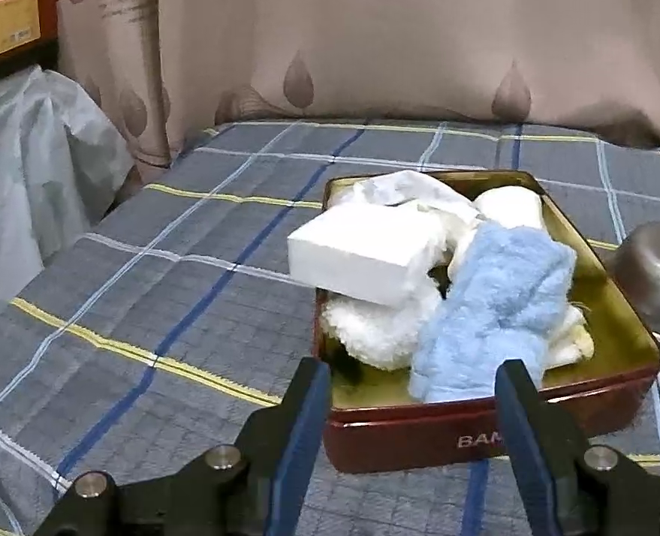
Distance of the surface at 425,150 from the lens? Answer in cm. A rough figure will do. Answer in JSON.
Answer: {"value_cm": 52}
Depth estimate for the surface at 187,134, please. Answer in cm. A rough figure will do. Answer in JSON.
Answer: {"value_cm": 67}
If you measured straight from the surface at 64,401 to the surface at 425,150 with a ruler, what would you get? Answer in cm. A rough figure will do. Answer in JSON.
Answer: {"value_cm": 45}
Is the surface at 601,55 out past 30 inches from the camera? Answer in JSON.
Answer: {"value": false}
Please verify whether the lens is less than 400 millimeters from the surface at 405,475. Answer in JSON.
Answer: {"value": true}
